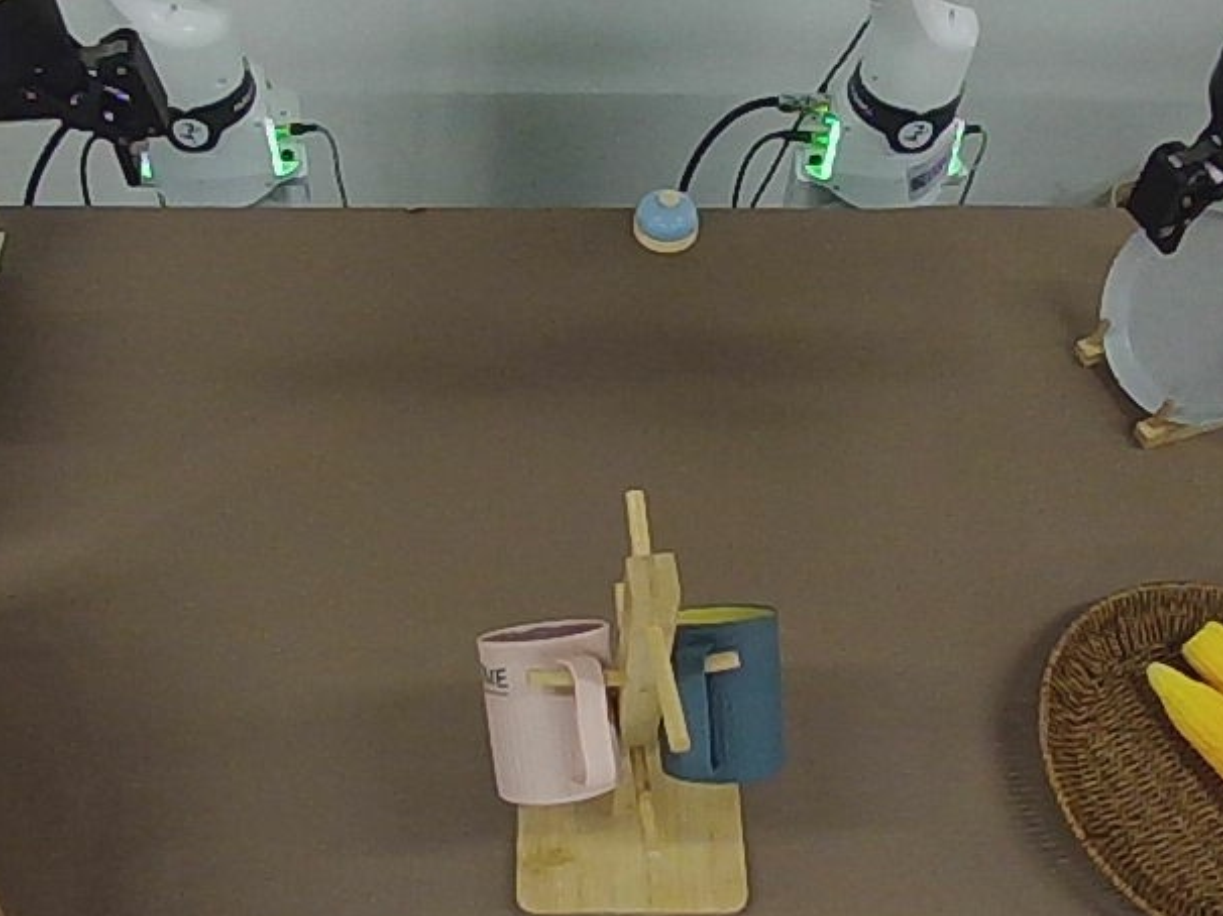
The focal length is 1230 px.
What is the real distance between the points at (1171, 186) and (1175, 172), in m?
0.009
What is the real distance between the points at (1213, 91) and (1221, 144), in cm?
3.1
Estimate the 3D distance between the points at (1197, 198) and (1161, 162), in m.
0.047
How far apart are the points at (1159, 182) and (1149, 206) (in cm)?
2.5
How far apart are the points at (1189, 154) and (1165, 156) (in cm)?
1.3
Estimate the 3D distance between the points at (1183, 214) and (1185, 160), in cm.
5.1
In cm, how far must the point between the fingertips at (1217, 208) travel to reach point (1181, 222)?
6.9
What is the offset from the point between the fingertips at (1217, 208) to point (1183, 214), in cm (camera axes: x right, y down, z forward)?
-4.9, 1.3, -5.4
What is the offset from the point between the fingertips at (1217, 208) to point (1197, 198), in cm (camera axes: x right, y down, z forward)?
-4.4, 0.5, -6.0
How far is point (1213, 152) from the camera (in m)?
0.715
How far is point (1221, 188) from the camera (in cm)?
73.6
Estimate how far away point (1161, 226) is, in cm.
74.8
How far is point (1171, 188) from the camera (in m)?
0.720
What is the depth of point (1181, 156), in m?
0.714
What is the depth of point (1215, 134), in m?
0.712
